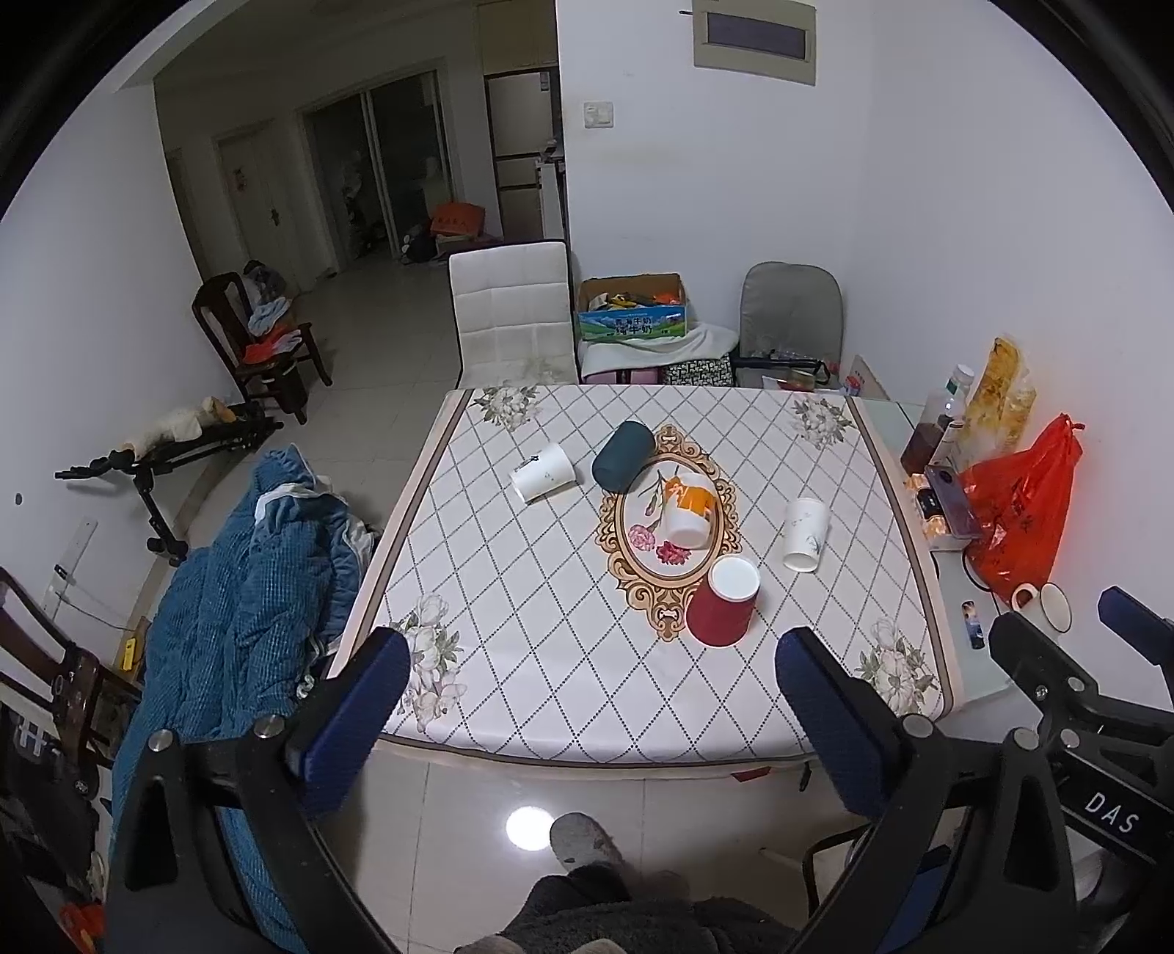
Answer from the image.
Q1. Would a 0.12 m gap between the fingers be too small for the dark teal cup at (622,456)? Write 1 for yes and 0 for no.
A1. 0

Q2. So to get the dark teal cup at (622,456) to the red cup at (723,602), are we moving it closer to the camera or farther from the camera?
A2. closer

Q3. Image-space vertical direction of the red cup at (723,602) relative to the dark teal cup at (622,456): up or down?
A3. down

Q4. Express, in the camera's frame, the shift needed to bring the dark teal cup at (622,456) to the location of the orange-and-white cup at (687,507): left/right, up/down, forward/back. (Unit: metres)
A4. right by 0.083 m, then down by 0.079 m, then back by 0.087 m

